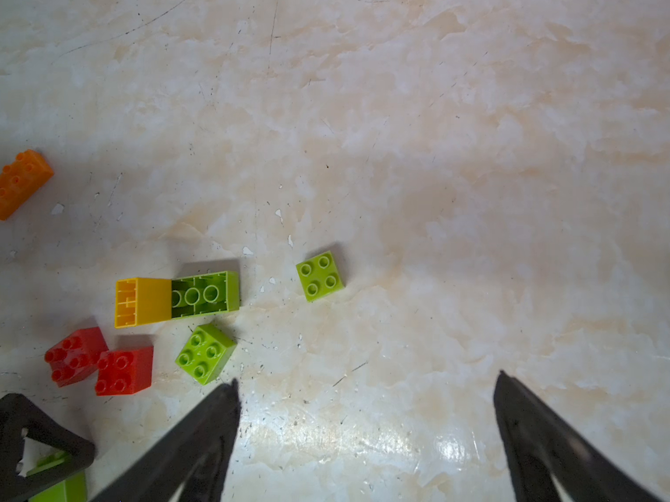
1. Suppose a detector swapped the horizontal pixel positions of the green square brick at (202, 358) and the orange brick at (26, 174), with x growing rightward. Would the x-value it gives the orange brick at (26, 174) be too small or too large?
too large
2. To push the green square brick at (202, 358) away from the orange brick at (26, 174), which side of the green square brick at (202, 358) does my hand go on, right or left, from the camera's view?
left
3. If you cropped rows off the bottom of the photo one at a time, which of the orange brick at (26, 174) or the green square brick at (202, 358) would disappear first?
the green square brick
